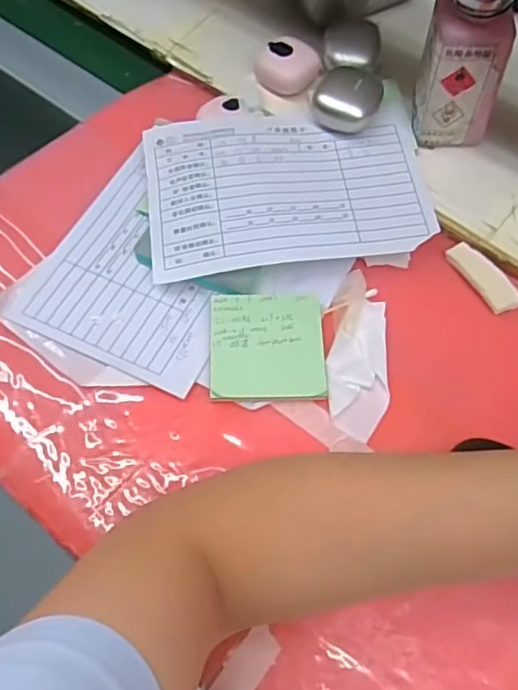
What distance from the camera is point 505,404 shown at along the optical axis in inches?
15.39

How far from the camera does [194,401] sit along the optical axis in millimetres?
392

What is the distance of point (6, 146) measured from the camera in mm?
628

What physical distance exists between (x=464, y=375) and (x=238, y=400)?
6.11 inches

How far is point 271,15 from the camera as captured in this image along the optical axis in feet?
1.749

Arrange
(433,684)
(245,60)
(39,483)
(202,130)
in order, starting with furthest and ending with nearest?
(245,60) → (202,130) → (39,483) → (433,684)

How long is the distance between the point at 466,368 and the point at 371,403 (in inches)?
2.91

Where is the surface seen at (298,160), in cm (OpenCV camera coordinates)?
(3.1, -14.3, 46.2)

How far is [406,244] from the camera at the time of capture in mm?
430

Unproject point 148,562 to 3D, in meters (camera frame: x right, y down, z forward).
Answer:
(-0.049, 0.096, 0.263)

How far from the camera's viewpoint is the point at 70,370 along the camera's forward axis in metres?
0.401

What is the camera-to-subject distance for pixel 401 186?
45.3cm

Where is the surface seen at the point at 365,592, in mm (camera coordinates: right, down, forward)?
(49, 114, 272)

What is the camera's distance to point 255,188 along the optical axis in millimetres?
446

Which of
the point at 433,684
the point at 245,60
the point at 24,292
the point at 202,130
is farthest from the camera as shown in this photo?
the point at 245,60

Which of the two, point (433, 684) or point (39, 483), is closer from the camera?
point (433, 684)

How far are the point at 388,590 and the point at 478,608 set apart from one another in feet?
0.318

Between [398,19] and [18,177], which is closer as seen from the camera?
[18,177]

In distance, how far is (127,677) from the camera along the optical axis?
21.1cm

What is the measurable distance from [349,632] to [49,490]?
7.75 inches

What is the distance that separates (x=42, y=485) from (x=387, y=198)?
12.34 inches

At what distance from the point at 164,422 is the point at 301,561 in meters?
0.146

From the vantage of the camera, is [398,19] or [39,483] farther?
[398,19]
